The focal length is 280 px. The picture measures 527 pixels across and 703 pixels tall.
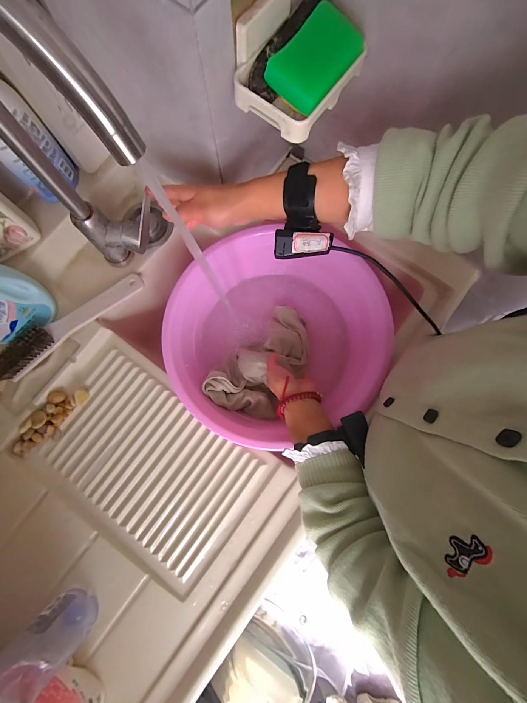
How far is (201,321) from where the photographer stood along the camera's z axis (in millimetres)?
524

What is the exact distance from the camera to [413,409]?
284 millimetres

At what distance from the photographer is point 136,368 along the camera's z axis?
1.515 feet

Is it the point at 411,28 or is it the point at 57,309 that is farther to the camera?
the point at 57,309

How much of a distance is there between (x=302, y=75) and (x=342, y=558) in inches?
18.60

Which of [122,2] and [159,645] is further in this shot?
[159,645]

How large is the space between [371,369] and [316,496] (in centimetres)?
23.7

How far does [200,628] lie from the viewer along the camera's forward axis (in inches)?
14.56

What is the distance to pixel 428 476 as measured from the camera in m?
0.225

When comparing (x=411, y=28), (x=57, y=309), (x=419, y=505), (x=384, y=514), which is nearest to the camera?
(x=419, y=505)

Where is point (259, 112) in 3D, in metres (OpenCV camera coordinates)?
(-0.004, -0.237, 0.300)

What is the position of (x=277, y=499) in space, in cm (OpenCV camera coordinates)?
(2.1, 22.3, 40.6)

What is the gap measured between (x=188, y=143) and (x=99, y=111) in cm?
22.9

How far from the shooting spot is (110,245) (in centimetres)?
44.2

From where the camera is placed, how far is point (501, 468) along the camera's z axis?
0.182 metres

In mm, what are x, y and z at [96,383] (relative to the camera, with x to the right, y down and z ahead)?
(-269, 56, 454)

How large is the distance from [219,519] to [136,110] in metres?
0.565

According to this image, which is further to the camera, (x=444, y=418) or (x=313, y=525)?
(x=313, y=525)

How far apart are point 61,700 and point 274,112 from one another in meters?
0.681

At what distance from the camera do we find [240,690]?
2.039 feet

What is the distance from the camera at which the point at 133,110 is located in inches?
15.15

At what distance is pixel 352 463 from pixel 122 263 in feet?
1.567

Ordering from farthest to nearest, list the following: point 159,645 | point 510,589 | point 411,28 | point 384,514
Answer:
point 159,645, point 411,28, point 384,514, point 510,589
